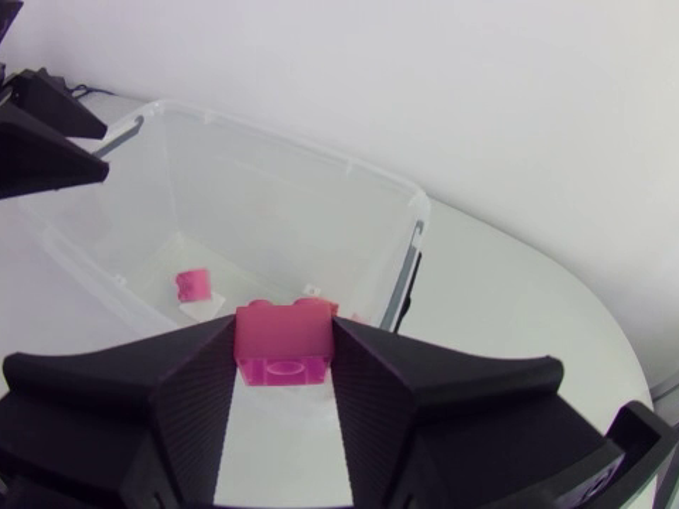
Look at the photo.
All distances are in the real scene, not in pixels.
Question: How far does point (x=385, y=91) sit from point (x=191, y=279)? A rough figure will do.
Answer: Around 15 in.

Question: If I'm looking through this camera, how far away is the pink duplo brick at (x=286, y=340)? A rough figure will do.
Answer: Around 4 in.

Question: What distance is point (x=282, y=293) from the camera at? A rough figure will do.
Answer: Around 14 in.

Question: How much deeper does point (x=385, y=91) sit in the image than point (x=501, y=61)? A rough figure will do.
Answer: Around 4 in.

